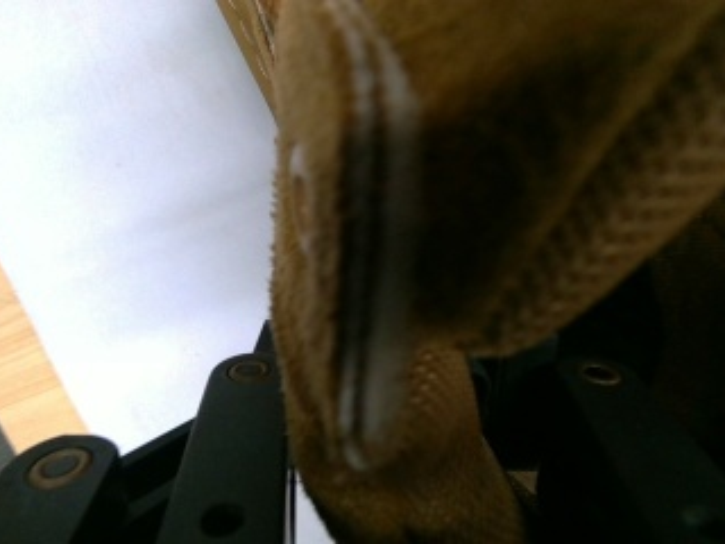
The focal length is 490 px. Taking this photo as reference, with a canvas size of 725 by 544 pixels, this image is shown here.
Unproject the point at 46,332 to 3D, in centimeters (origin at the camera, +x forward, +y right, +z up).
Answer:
(18.5, -12.1, -2.3)

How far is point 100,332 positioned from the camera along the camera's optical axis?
0.611ft

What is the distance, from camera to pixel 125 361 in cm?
18.9

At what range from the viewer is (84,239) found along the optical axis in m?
0.178

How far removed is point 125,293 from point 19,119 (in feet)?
0.230

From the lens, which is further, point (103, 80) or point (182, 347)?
point (182, 347)

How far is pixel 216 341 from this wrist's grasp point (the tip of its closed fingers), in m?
0.100

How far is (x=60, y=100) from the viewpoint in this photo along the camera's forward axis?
16.8 centimetres

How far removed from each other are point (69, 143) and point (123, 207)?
28 mm

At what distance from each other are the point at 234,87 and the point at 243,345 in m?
0.094

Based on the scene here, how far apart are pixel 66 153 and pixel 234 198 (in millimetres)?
61

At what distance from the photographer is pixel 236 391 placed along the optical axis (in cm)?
7.2

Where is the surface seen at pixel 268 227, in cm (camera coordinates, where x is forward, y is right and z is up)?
(17.9, -3.4, 1.6)

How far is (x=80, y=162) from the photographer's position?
0.565 ft

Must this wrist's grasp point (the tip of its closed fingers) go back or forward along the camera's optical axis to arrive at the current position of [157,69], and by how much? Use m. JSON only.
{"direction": "forward", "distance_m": 0.053}

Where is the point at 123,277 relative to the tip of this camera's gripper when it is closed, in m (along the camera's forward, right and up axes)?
(0.068, -0.097, 0.005)

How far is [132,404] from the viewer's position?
0.194 metres

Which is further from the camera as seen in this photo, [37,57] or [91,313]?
[91,313]

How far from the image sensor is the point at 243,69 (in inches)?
6.56

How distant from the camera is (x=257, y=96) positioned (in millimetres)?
169

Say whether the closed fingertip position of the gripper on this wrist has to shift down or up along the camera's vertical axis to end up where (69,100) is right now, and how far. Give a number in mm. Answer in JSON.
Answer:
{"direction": "up", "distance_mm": 67}

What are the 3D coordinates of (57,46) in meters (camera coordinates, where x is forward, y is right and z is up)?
(0.164, -0.103, 0.076)
